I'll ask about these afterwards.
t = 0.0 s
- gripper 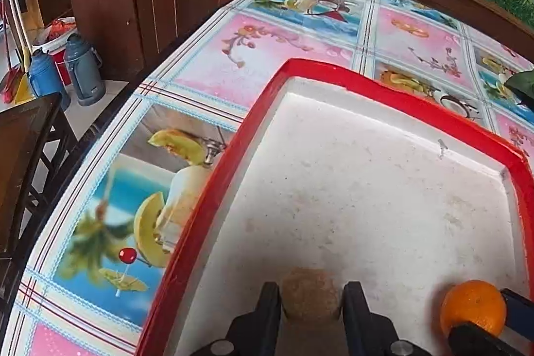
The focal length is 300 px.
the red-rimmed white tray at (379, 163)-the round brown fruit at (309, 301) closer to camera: round brown fruit
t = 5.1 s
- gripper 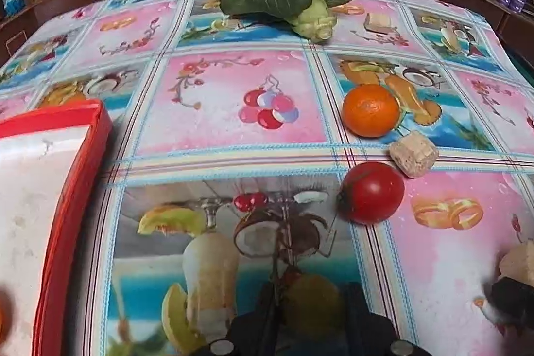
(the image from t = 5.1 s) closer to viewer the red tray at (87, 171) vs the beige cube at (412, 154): red tray
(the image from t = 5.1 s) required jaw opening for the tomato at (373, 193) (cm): 3
